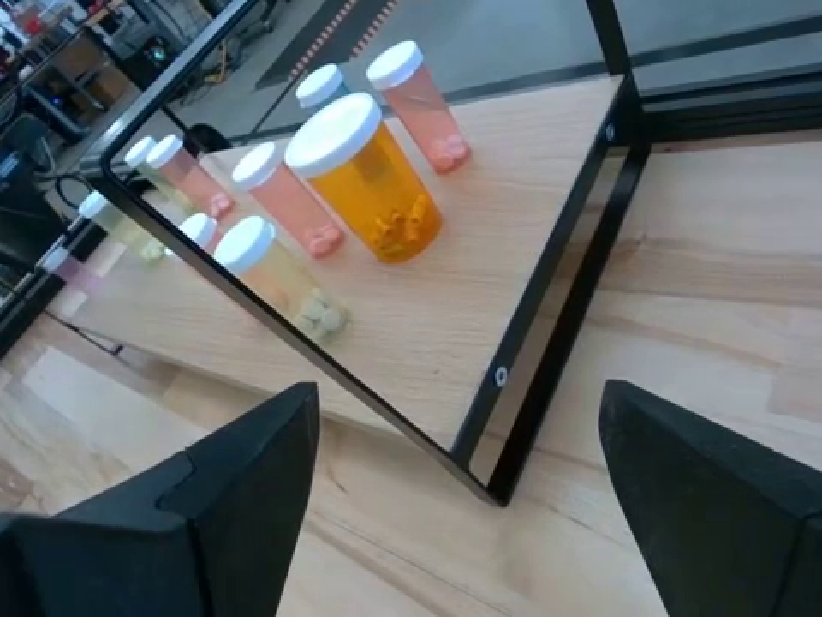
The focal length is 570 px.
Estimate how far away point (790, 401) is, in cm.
18.4
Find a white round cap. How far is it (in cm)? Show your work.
Location: (322, 83)
Edges: (299, 102), (338, 68)
Span in pixels = sqrt((338 - 299)^2 + (102 - 68)^2) = 52 px
Physical span: about 2.4 cm
Depth = focal length * physical span / span in pixels = 570 * 2.4 / 52 = 26.3 cm
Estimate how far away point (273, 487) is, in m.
0.08
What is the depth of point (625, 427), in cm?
9.5
